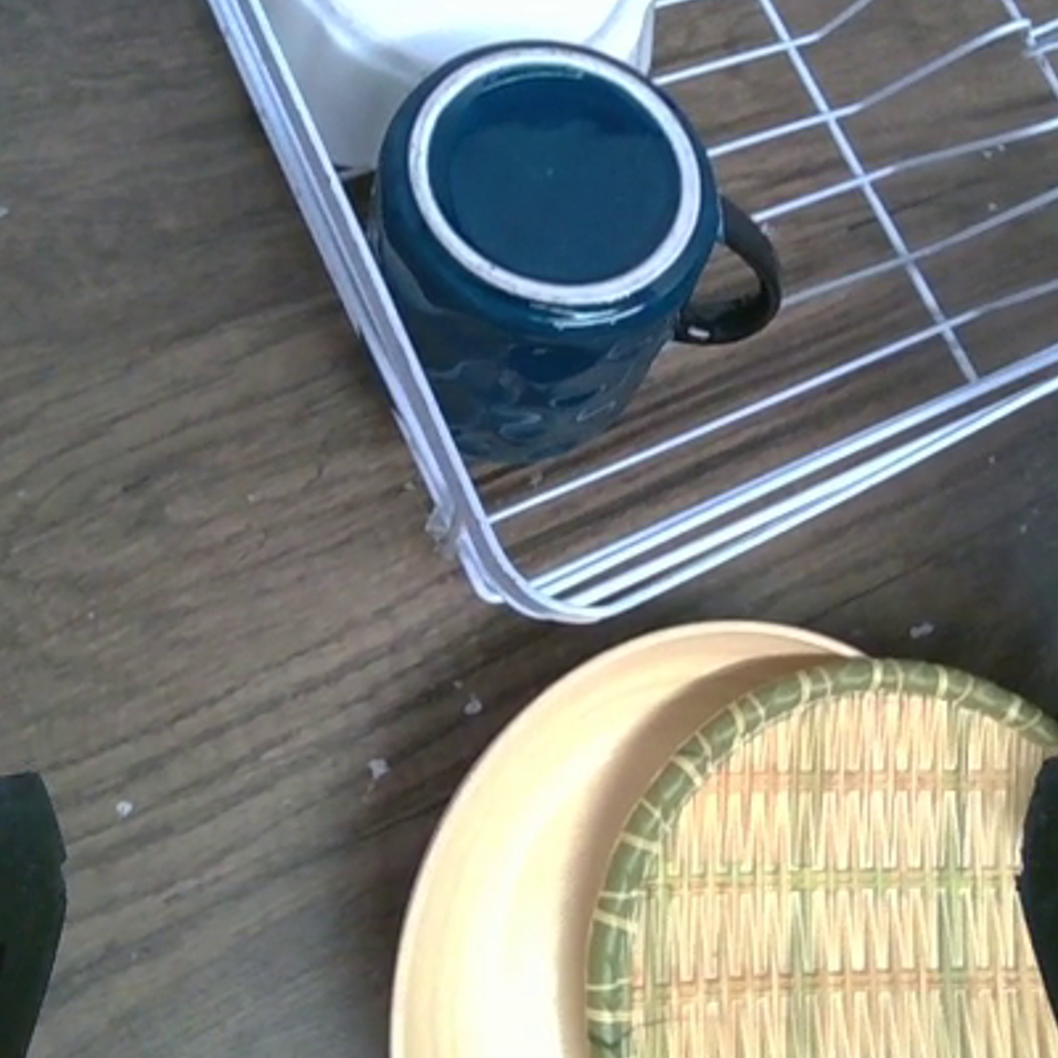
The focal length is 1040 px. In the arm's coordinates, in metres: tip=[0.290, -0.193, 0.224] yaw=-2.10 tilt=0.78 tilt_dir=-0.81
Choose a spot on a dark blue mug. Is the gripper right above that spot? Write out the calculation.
Dark blue mug: at (551, 215)
Where the gripper would land: (346, 805)
Gap right in the picture ≈ 0.033 m
Gap up in the picture ≈ 0.132 m
Picture right, in the arm's axes = (cos(yaw), sin(yaw)) = (cos(-2.10), sin(-2.10)) = (-0.505, -0.863)
Picture up, in the arm's axes = (-sin(yaw), cos(yaw)) = (0.863, -0.505)
Move = gap right * picture right + gap up * picture up = 0.033 * (-0.505, -0.863) + 0.132 * (0.863, -0.505) = (0.097, -0.095) m
New position = tip + move = (0.290, -0.193) + (0.097, -0.095) = (0.387, -0.288) m
Length of the move = sqrt(0.097^2 + (-0.095)^2) = 0.136 m
Lined up (within 0.02 m)? 0.136 >= 0.02, so no
